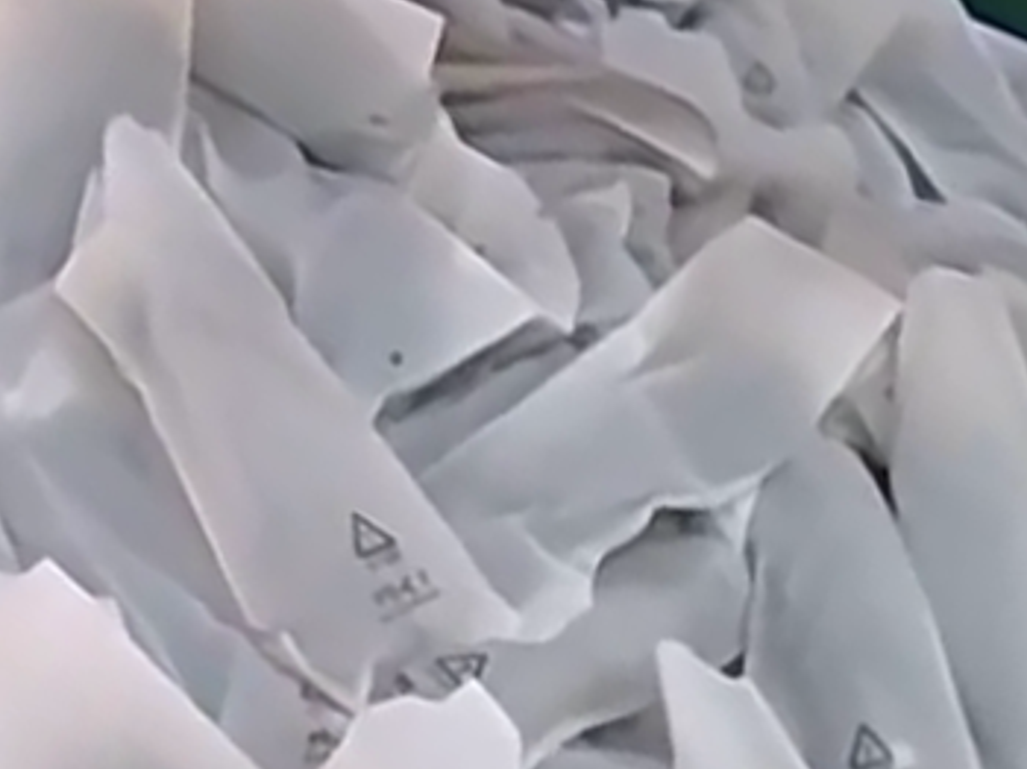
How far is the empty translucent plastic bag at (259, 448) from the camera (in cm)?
46.7
